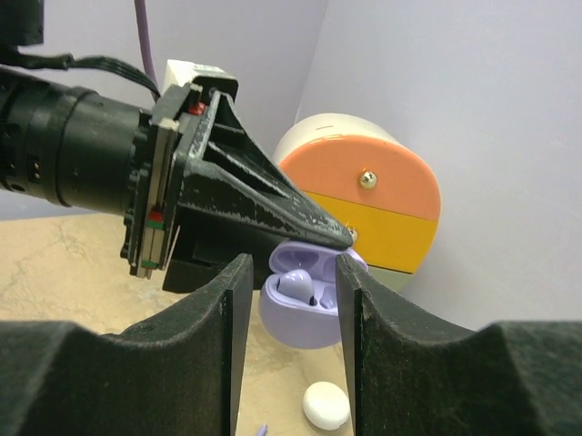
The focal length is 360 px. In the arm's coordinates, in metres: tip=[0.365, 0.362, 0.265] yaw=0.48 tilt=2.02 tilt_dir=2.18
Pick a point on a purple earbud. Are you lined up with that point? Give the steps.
Purple earbud: pixel (296, 285)
Where the gripper would land if lowered vertically: (284, 296)
Error right in the image: about 0.004 m
Error up in the image: about 0.000 m
Image right, in the arm's axes = (cos(yaw), sin(yaw)) = (cos(0.48), sin(0.48)) = (0.887, 0.462)
Image up, in the arm's axes = (-sin(yaw), cos(yaw)) = (-0.462, 0.887)
Move = error right * image right + error up * image up = 0.004 * (0.887, 0.462) + 0.000 * (-0.462, 0.887) = (0.004, 0.002) m
New position = tip + move = (0.365, 0.362) + (0.004, 0.002) = (0.369, 0.364) m
Length of the move = sqrt(0.004^2 + 0.002^2) = 0.004 m
Lined up (within 0.02 m)? 0.004 < 0.02, so yes
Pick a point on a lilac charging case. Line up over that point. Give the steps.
Lilac charging case: pixel (297, 324)
Where the gripper would land if lowered vertically: (284, 296)
Error right in the image: about 0.009 m
Error up in the image: about -0.005 m
Image right, in the arm's axes = (cos(yaw), sin(yaw)) = (cos(0.48), sin(0.48)) = (0.887, 0.462)
Image up, in the arm's axes = (-sin(yaw), cos(yaw)) = (-0.462, 0.887)
Move = error right * image right + error up * image up = 0.009 * (0.887, 0.462) + (-0.005) * (-0.462, 0.887) = (0.010, 0.000) m
New position = tip + move = (0.365, 0.362) + (0.010, 0.000) = (0.375, 0.362) m
Length of the move = sqrt(0.010^2 + 0.000^2) = 0.010 m
Lined up to begin with (within 0.02 m)? 0.010 < 0.02, so yes
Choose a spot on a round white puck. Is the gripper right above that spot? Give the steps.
Round white puck: pixel (326, 403)
Where the gripper would land if lowered vertically: (284, 296)
Error right in the image: about 0.087 m
Error up in the image: about 0.122 m (as if seen from straight overhead; perspective puts the point's pixel below the landing spot)
Image right, in the arm's axes = (cos(yaw), sin(yaw)) = (cos(0.48), sin(0.48)) = (0.887, 0.462)
Image up, in the arm's axes = (-sin(yaw), cos(yaw)) = (-0.462, 0.887)
Move = error right * image right + error up * image up = 0.087 * (0.887, 0.462) + 0.122 * (-0.462, 0.887) = (0.021, 0.148) m
New position = tip + move = (0.365, 0.362) + (0.021, 0.148) = (0.386, 0.510) m
Length of the move = sqrt(0.021^2 + 0.148^2) = 0.149 m
Lined up (within 0.02 m)? 0.149 >= 0.02, so no
